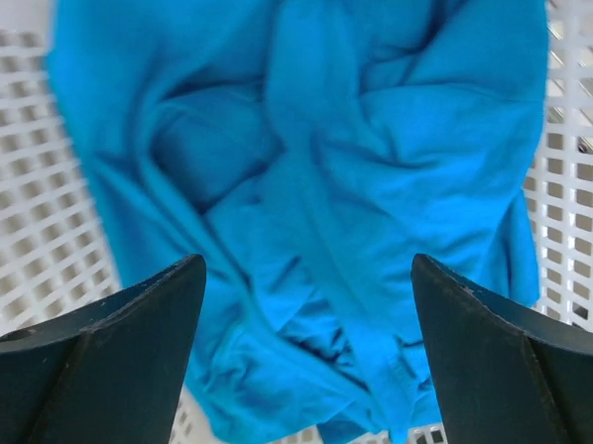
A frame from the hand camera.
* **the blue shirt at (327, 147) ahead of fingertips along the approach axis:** 5 centimetres
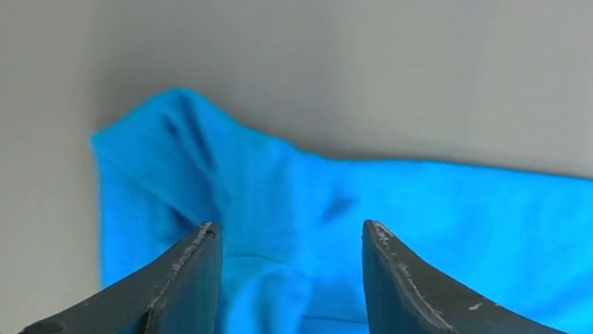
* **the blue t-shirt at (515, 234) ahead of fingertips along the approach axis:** 5 centimetres
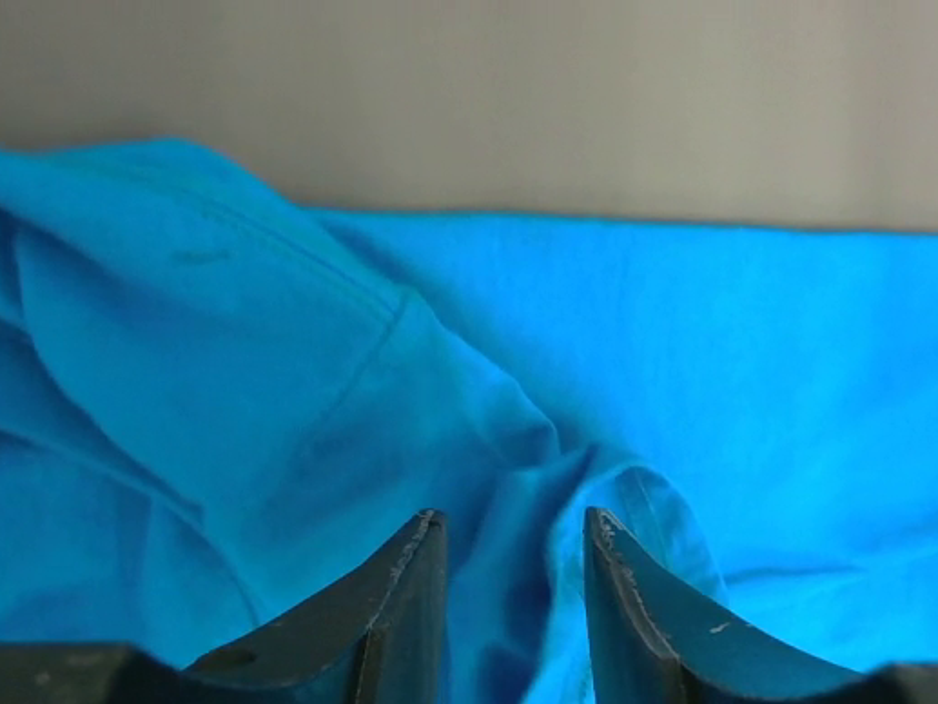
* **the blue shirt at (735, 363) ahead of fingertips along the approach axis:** 7 centimetres
